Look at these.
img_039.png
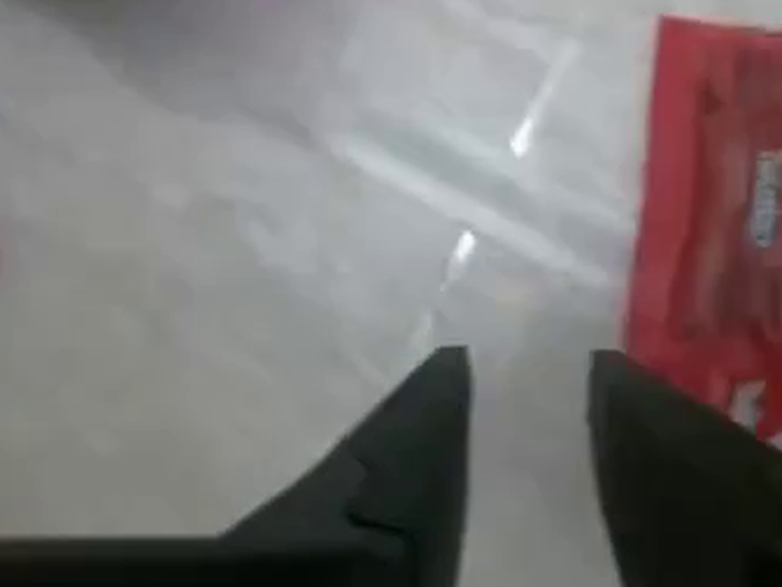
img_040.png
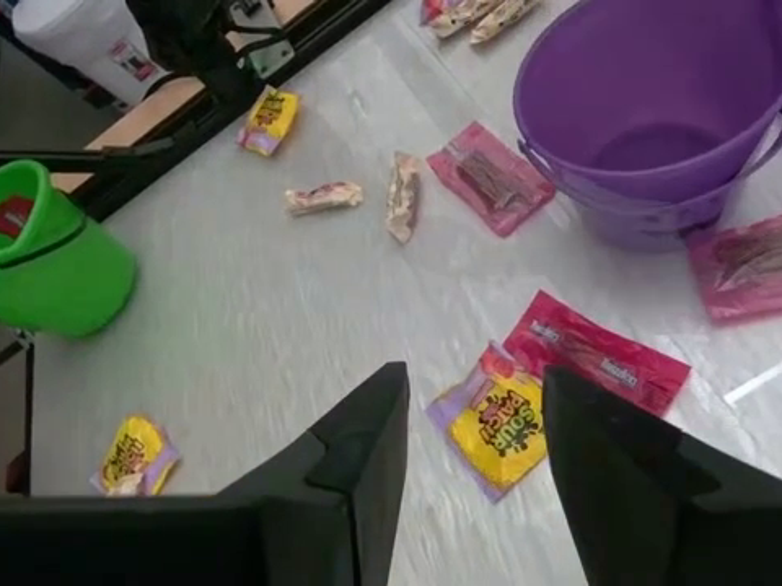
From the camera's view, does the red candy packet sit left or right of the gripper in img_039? right
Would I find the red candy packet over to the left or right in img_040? right
